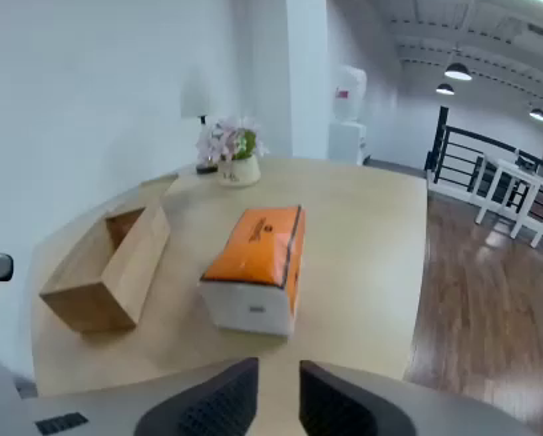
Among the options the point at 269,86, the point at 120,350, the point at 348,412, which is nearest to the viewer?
the point at 348,412

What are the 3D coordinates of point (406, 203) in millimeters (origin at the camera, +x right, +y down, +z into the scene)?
(340, -50, 457)

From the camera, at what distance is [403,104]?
11.787 feet

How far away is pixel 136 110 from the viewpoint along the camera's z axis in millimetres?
736

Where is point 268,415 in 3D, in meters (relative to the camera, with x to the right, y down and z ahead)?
(-0.006, 0.167, 0.121)

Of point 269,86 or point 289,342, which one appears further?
point 269,86

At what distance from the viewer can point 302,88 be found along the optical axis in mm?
1193

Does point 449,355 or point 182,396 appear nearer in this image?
point 182,396

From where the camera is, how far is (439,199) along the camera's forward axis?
2390 mm

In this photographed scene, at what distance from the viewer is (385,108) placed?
12.477 ft

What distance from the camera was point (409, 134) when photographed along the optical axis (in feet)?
12.262

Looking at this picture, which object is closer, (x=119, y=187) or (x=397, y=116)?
(x=119, y=187)

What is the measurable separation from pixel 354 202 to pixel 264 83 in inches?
42.84

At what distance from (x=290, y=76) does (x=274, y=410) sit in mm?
1376

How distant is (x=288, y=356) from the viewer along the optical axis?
17.1cm

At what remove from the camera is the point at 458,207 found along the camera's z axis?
7.159 feet

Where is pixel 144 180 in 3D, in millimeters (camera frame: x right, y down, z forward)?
(-555, -182, 829)

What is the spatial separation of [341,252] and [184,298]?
251mm

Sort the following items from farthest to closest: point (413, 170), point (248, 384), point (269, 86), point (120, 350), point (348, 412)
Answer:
point (413, 170), point (269, 86), point (120, 350), point (248, 384), point (348, 412)

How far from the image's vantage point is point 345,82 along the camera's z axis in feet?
4.947

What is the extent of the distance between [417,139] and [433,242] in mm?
3246

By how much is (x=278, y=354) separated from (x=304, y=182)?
1.708 ft

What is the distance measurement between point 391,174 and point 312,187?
34.2cm
